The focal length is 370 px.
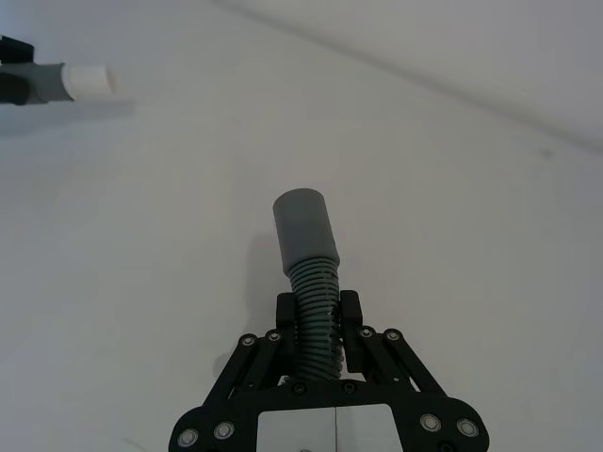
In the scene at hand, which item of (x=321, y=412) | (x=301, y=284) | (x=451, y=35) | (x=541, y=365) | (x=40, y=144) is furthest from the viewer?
(x=451, y=35)

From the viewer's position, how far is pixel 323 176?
26.7 cm

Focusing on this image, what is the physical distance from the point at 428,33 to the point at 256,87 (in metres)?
0.191

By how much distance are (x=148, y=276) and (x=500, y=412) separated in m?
0.208

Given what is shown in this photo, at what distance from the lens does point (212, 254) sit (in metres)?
0.220

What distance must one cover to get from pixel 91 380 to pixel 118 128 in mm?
189

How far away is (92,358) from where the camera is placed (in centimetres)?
18.4

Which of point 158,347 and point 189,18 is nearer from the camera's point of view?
point 158,347

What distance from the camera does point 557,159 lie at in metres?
0.297

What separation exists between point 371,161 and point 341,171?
0.027 m

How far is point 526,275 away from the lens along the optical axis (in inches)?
9.46

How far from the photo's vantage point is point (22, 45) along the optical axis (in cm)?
25.0

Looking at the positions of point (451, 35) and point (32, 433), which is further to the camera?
point (451, 35)

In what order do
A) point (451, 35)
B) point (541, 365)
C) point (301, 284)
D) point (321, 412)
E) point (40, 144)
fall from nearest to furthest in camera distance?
point (321, 412) < point (301, 284) < point (541, 365) < point (40, 144) < point (451, 35)

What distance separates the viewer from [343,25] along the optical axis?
410 millimetres

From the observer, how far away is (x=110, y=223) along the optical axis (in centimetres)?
23.0

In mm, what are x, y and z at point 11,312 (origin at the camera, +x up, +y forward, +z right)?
(-46, 193, -154)

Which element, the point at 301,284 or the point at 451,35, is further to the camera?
the point at 451,35

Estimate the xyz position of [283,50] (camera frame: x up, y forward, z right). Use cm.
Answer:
(17.8, 37.3, -2.0)

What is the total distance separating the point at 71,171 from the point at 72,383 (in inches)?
5.76

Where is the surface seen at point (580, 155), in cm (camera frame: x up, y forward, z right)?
(5.8, 30.2, 22.9)

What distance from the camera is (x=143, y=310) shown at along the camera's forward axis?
0.651 ft

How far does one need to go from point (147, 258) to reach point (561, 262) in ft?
0.875
